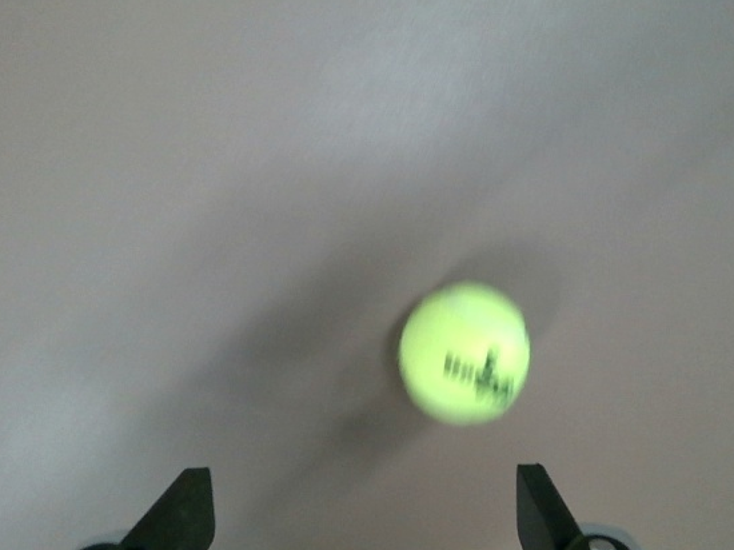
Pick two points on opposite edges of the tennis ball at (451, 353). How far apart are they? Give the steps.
Actual span ≈ 6.6 cm
Endpoints: (399, 353), (529, 353)
Span in pixels = 529 - 399 = 130 px
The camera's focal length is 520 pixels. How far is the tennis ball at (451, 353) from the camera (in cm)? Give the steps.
Depth = focal length × actual span / span in pixels = 520 × 6.6 / 130 = 26.4 cm
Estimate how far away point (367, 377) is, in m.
0.32
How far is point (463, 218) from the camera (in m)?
0.30
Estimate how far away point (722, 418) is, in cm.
33.6
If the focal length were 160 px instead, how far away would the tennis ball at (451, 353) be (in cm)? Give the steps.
Depth = focal length × actual span / span in pixels = 160 × 6.6 / 130 = 8.1 cm
